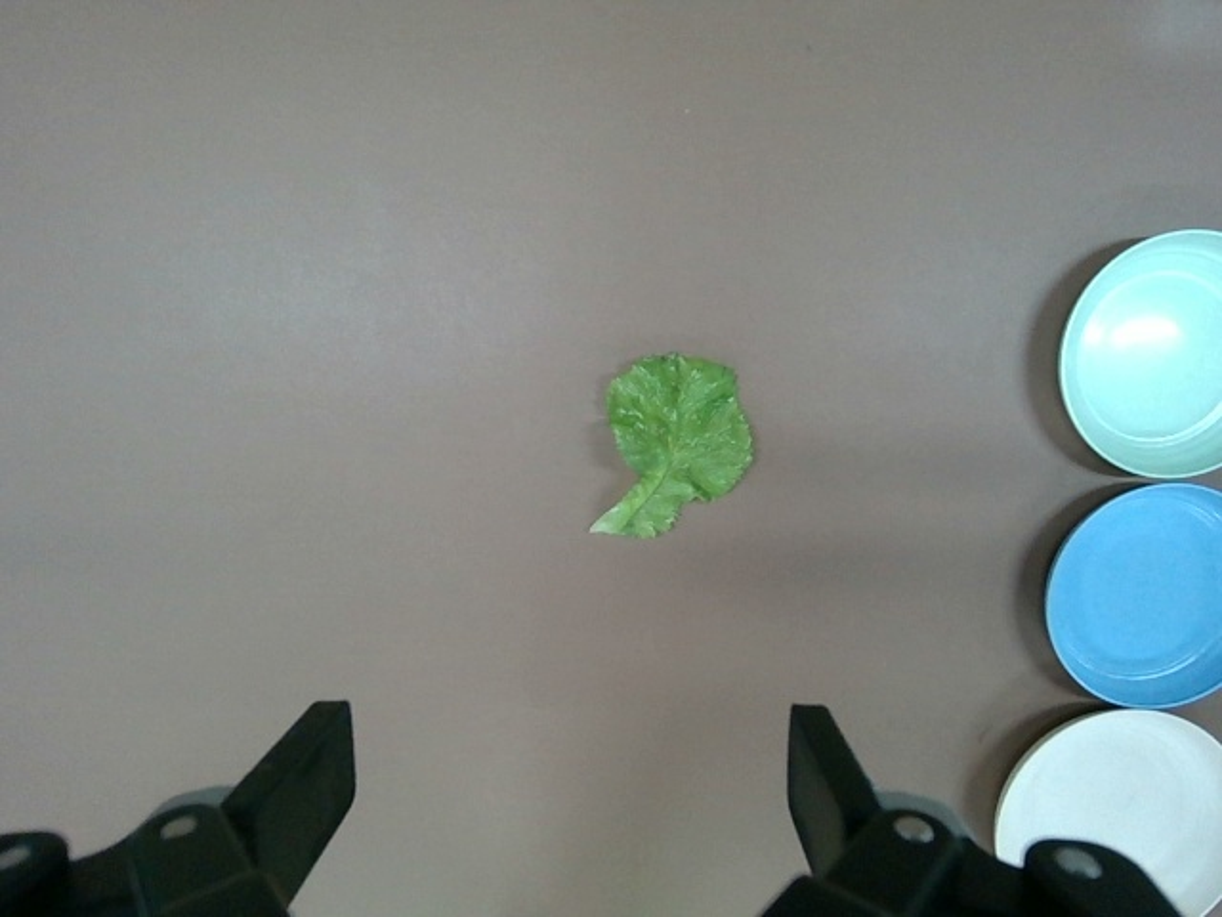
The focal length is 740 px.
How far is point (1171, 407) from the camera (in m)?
0.610
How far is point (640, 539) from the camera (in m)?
0.626
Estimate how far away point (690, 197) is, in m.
0.590
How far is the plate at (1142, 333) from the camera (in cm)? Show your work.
Actual span: about 18.6 cm
Edges: (1140, 243), (1140, 474)
Span in the image = 474 - 243 = 231 px
Depth = focal length * actual span / span in the image = 740 * 18.6 / 231 = 59.6 cm
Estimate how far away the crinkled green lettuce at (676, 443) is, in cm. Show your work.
Actual span: about 14.3 cm
Edges: (667, 529), (687, 356)
Span in the image = sqrt((687 - 667)^2 + (529 - 356)^2) = 174 px
Depth = focal length * actual span / span in the image = 740 * 14.3 / 174 = 60.8 cm
